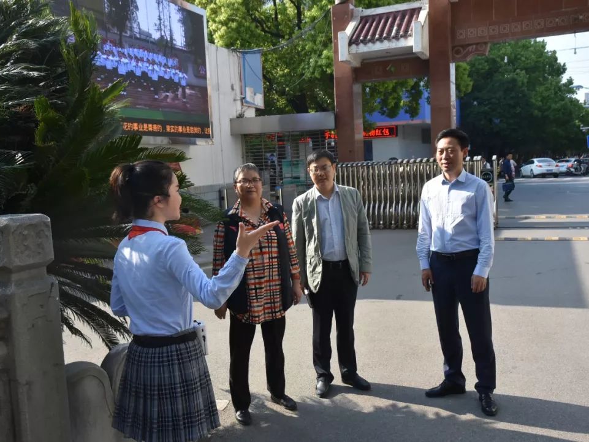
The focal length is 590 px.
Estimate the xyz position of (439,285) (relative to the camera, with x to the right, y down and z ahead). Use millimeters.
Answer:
(1015, 454, 4101)

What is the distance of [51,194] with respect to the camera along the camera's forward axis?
312 centimetres

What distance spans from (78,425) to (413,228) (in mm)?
11090

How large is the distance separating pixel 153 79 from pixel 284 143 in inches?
218

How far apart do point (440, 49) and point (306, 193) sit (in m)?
9.73

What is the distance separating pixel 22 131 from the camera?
3.22 metres

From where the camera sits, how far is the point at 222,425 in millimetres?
3893

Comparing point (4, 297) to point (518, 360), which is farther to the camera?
point (518, 360)

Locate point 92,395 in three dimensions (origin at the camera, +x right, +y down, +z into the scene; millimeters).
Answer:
(-999, 860, 2935)

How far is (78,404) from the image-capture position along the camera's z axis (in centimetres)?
289

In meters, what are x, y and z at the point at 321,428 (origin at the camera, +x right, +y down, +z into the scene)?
(0.17, 1.34, 3.81)

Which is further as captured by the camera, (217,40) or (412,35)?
(217,40)

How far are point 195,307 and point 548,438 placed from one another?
4.59 meters

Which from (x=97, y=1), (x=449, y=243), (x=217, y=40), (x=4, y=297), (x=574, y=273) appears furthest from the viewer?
(x=217, y=40)

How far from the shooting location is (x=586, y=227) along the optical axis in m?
12.5

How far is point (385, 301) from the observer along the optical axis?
703 centimetres

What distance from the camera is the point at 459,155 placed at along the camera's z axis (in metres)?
4.00

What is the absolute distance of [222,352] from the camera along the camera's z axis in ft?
17.7

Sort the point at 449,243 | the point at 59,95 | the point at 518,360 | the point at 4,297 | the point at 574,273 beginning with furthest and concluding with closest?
the point at 574,273 → the point at 518,360 → the point at 449,243 → the point at 59,95 → the point at 4,297

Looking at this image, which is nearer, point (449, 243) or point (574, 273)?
point (449, 243)

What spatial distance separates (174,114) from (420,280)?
9.19 m

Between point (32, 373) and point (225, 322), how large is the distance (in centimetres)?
378

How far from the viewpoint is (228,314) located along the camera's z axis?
674 cm
